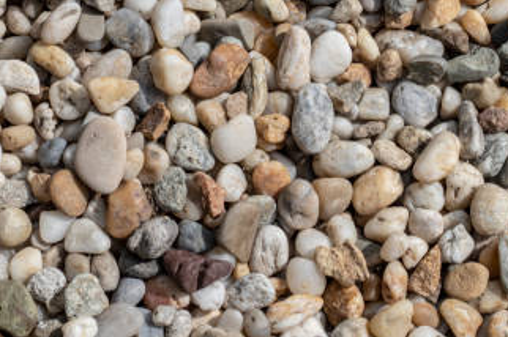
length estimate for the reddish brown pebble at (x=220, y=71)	27 millimetres
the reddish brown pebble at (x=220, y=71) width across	16 millimetres
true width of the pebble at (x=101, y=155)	19 millimetres
